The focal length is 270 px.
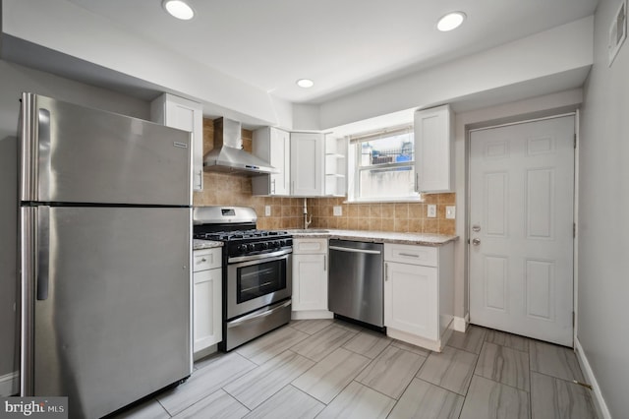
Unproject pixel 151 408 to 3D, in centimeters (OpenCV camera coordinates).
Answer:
(-97, 118, 160)

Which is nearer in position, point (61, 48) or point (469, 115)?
point (61, 48)

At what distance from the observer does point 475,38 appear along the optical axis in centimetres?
199

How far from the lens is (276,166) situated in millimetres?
3164

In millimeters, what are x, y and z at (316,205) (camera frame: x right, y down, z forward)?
(35, -63, 3865)

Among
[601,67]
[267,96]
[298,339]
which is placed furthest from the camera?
[267,96]

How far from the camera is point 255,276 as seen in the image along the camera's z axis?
2455 mm

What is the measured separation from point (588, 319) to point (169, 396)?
112 inches

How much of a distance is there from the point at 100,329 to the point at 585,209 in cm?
325

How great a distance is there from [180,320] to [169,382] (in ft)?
1.24

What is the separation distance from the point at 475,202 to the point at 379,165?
1.12 metres

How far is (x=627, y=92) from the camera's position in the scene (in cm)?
122

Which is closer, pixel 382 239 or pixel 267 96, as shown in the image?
pixel 382 239

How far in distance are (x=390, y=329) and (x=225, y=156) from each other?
2247mm

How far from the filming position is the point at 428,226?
286 cm

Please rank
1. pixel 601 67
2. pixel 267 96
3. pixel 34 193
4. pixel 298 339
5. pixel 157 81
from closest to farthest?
pixel 34 193, pixel 601 67, pixel 157 81, pixel 298 339, pixel 267 96

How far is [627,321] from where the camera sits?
1.19 m

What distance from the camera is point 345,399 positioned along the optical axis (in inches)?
66.0

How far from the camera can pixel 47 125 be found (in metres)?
1.27

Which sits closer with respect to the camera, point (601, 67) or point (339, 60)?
point (601, 67)

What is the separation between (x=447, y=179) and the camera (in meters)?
2.48

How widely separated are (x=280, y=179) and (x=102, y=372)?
225 centimetres

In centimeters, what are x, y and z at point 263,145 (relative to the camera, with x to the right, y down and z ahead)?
(-60, -76, 318)
